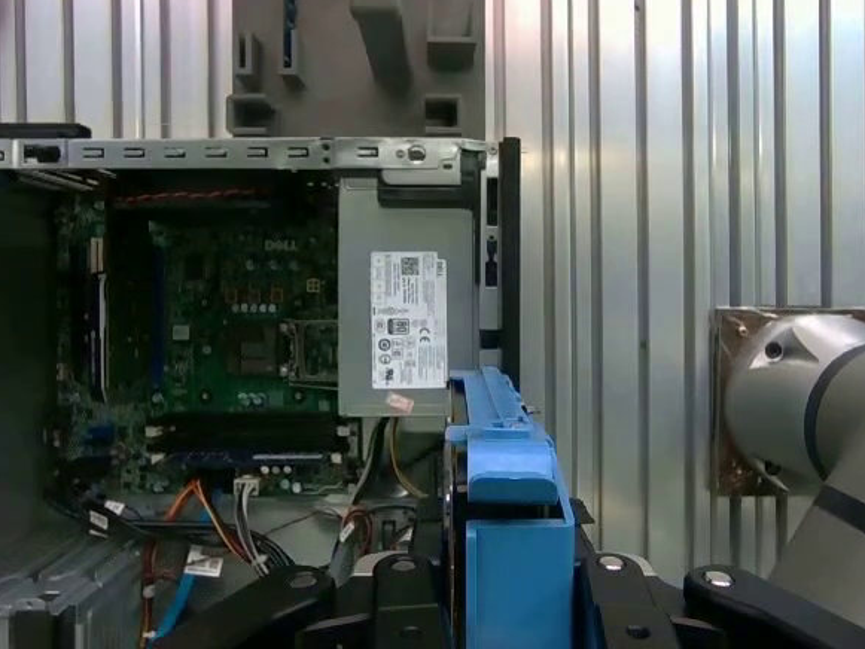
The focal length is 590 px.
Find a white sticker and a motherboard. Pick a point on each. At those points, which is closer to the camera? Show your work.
White sticker: at (407, 280), depth ~ 33.6 cm
Motherboard: at (198, 343), depth ~ 47.4 cm
Compare the depths: 33.6 < 47.4
Closer: white sticker
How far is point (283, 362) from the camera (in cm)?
47.4
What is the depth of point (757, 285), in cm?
50.3
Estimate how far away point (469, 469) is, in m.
0.121
